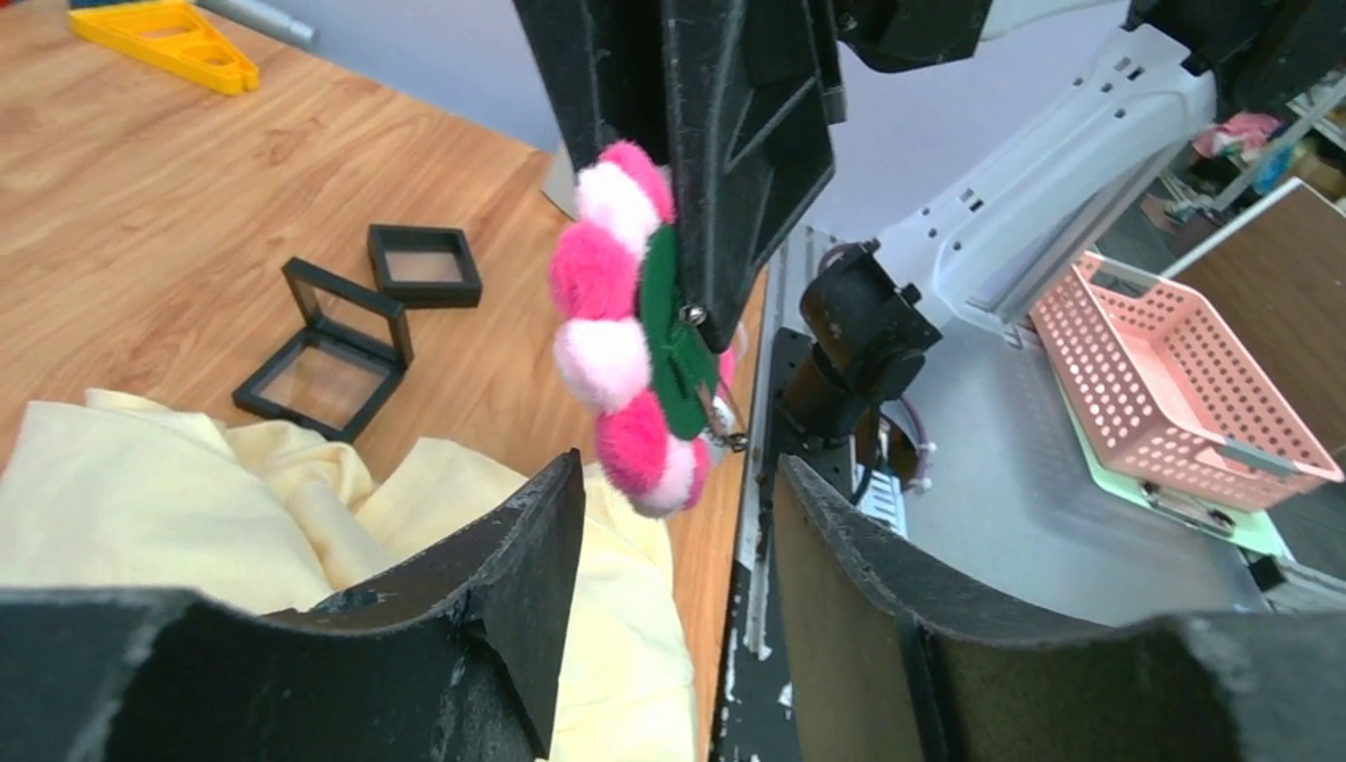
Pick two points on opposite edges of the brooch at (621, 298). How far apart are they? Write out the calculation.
Real size ≈ 6.1 cm
Edge pixels: (576, 179), (698, 499)
Size in the image = √((698 - 576)² + (499 - 179)²) = 342 px
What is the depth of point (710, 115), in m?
0.13
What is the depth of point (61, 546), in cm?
23.6
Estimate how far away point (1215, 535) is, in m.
0.66
